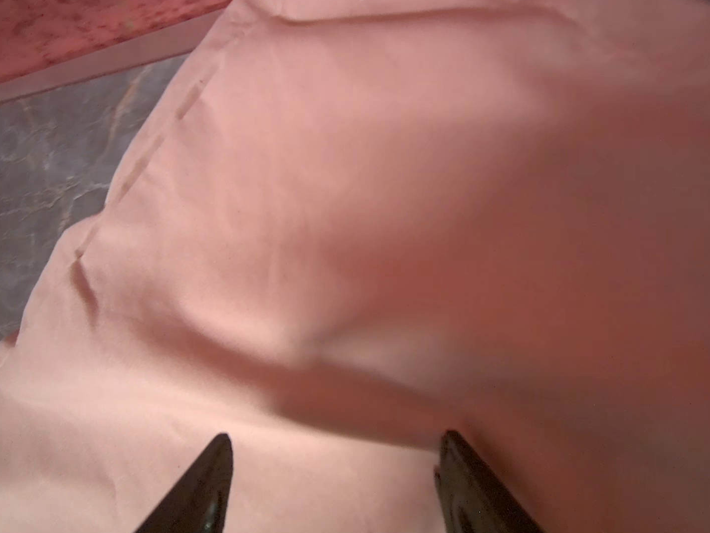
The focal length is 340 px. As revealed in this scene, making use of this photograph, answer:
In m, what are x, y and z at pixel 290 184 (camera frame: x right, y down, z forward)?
(-0.024, -0.028, 0.122)

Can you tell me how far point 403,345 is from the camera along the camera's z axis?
0.352 feet

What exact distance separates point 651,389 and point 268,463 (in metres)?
0.115

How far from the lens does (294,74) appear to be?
0.415 feet

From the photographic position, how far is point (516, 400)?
95 millimetres

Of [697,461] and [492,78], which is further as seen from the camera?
[492,78]

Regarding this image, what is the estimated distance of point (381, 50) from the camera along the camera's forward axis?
118 mm

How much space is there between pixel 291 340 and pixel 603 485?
3.65 inches

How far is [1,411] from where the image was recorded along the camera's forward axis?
0.173m

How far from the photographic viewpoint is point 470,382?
10.0cm

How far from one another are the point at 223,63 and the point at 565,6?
0.416 feet

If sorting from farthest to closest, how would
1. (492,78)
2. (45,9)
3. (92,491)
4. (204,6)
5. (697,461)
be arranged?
(45,9)
(204,6)
(92,491)
(492,78)
(697,461)

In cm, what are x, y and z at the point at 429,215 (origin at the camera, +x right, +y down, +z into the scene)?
(2.3, -1.5, 10.9)

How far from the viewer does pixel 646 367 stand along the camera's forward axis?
86 millimetres

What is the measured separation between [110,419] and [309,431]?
0.298 ft

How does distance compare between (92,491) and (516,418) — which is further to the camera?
(92,491)

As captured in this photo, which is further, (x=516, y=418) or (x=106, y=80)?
(x=106, y=80)

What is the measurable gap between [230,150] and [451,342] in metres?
0.105

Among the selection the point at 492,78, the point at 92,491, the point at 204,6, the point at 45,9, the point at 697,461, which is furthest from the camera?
the point at 45,9

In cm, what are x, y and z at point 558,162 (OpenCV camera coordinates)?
(5.6, -2.7, 9.7)

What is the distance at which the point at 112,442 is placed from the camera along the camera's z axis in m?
0.136

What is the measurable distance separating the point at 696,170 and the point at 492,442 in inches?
3.16

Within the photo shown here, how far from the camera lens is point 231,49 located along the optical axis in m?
0.142
